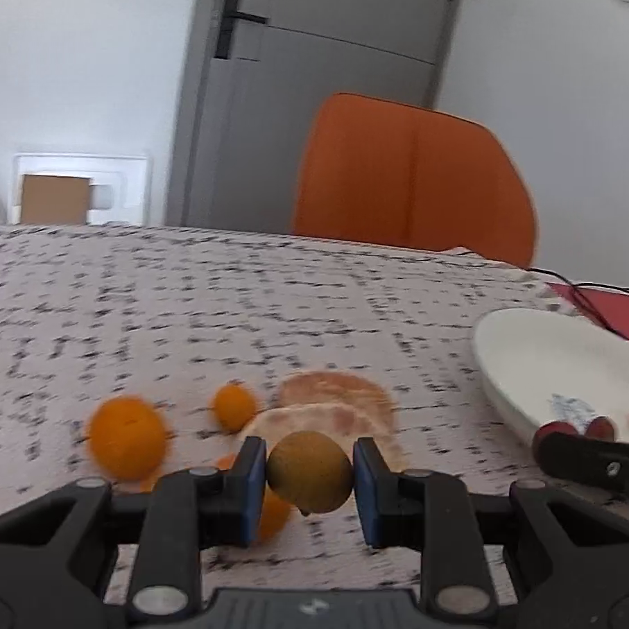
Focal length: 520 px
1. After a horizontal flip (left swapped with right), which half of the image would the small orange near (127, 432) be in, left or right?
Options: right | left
right
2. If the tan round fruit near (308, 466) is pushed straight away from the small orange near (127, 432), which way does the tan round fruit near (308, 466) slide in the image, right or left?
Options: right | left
right
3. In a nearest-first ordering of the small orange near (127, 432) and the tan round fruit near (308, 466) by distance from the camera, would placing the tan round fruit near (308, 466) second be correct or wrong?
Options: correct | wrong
wrong
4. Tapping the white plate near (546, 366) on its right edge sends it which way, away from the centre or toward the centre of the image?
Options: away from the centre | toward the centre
toward the centre
